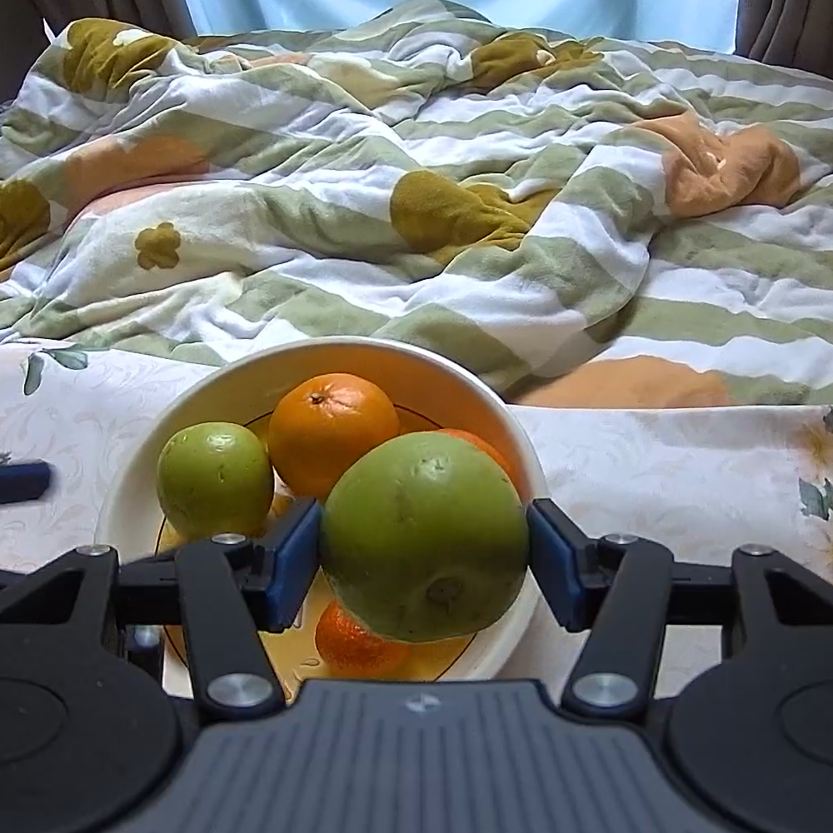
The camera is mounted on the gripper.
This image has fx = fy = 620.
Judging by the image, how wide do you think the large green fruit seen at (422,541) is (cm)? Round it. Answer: Roughly 4cm.
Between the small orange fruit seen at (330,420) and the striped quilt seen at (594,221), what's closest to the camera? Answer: Looks like the small orange fruit.
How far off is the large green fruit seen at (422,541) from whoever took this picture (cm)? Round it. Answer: Approximately 12cm.
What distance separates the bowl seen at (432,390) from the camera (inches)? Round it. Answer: I'd estimate 11in.
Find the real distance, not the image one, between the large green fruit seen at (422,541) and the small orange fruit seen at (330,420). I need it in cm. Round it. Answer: I'd say 14cm.
